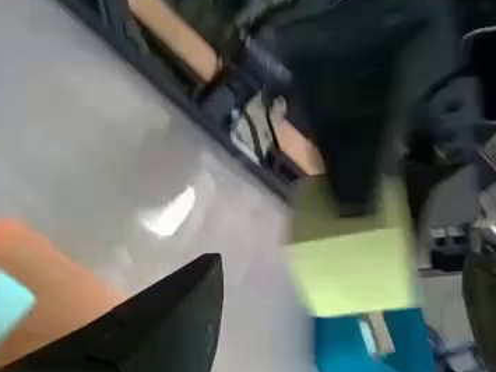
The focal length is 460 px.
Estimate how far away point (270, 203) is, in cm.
58.1
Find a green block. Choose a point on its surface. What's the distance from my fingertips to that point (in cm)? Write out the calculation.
Where the fingertips would meet: pixel (336, 280), depth ≈ 10.9 cm
Green block: pixel (352, 266), depth ≈ 11.8 cm
Forward = object depth - fingertip depth = 11.8 - 10.9 = 0.9 cm
Right of the fingertips ≈ 0.5 cm
Down from the fingertips ≈ -0.2 cm
Distance = √(forward² + right² + down²) = √(0.9² + 0.5² + (-0.2)²) = 1.0 cm
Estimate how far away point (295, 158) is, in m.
0.661
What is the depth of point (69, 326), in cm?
28.1
